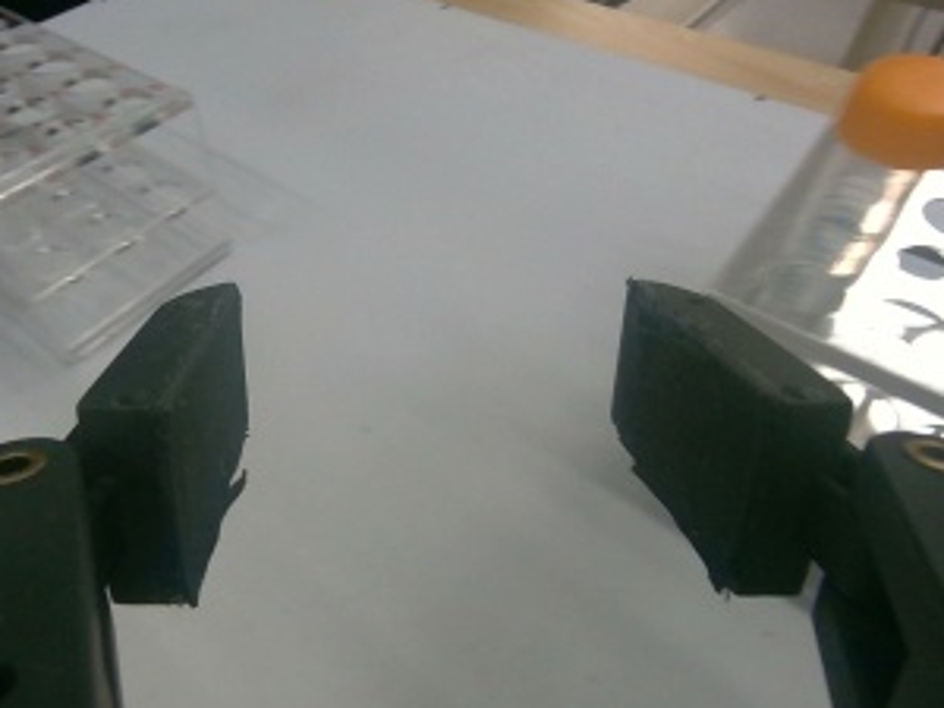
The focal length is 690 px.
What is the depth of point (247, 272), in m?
0.278
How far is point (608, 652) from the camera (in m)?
0.177
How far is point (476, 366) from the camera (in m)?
0.241
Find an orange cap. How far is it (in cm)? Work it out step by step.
Pixel: (923, 95)
Endpoints: (888, 166), (943, 56)
Size in the image = √((943 − 888)² + (166 − 56)²) = 123 px
Real size ≈ 2.1 cm
Distance = focal length × real size ÷ size in the image = 690 × 2.1 ÷ 123 = 11.8 cm
